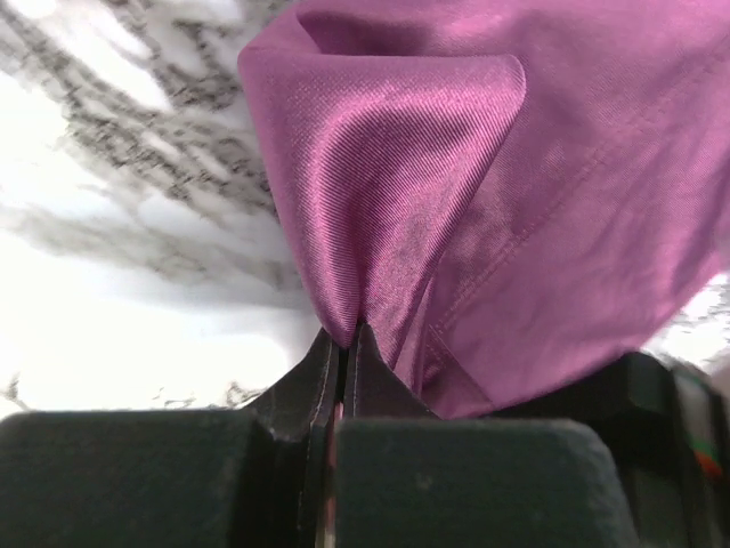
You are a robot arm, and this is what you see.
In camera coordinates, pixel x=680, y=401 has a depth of 12.5 centimeters.
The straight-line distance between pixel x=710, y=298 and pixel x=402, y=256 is 23.5 centimeters.
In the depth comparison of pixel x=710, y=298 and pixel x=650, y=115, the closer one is pixel x=650, y=115.
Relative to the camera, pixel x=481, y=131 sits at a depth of 11.2 centimeters.
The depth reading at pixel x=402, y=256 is 13.1 centimeters.
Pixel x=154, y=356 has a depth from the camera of 14.6 centimeters.
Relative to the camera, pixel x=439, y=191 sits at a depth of 12.1 centimeters.
